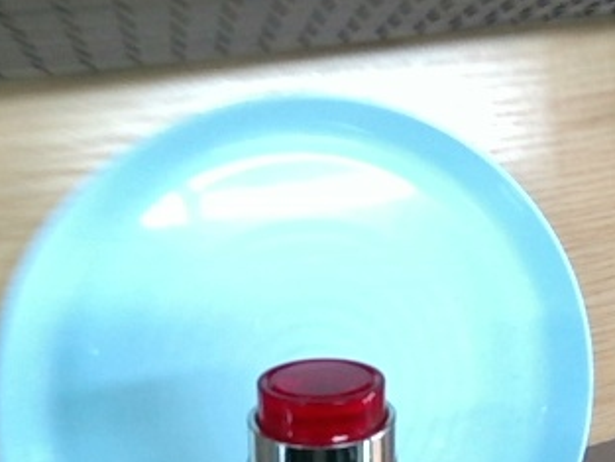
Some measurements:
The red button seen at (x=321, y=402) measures 0.02 metres across.
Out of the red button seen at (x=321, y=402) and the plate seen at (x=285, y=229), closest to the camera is the red button.
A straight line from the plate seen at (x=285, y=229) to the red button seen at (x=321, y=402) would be 0.12 metres long.
